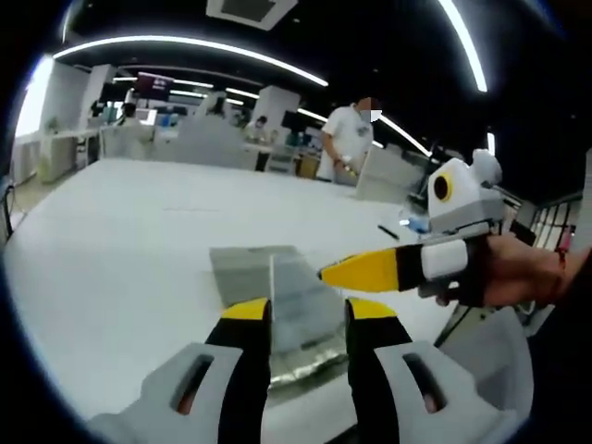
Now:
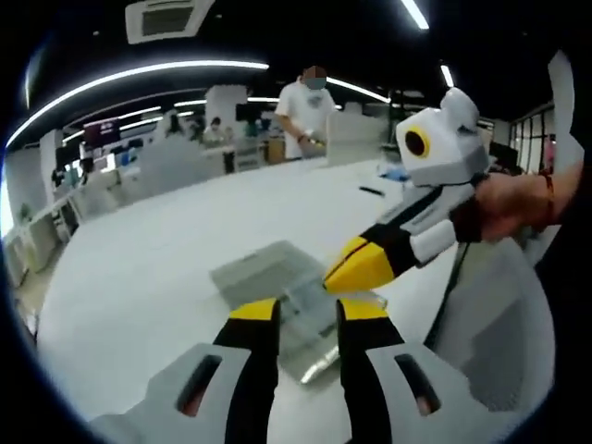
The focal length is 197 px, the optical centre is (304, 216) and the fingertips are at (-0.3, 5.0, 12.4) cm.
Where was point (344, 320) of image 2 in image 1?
[352, 319]
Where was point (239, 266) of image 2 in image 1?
[241, 255]
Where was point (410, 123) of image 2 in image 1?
[441, 169]
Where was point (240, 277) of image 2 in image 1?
[239, 265]
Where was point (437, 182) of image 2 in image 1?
[454, 226]
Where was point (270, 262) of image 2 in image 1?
[273, 261]
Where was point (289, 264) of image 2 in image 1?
[290, 268]
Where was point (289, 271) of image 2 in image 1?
[289, 275]
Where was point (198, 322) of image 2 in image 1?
[185, 293]
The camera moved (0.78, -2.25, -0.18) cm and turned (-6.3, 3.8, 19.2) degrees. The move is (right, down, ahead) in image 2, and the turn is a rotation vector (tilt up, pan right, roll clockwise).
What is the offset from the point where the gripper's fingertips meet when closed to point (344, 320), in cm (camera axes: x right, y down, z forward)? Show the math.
In image 1: (352, 319)
Lens distortion: too large to triangulate
Depth by eye ≈ 8.7 cm
Right of the camera ≈ 2.0 cm
Down from the camera ≈ 5.2 cm
From the fingertips = (right, down, depth) - fingertips = (2.0, 5.2, 8.7) - (-0.3, 5.0, 12.4) = (2.3, 0.2, -3.7) cm
Between the fingers? maybe
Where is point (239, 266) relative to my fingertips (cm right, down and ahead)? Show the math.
In image 1: (241, 255)
Lens distortion: too large to triangulate
Depth by eye ≈ 32.6 cm
Right of the camera ≈ -11.6 cm
Down from the camera ≈ 9.0 cm
From the fingertips = (right, down, depth) - fingertips = (-11.6, 9.0, 32.6) - (-0.3, 5.0, 12.4) = (-11.3, 4.0, 20.2) cm
Between the fingers? no
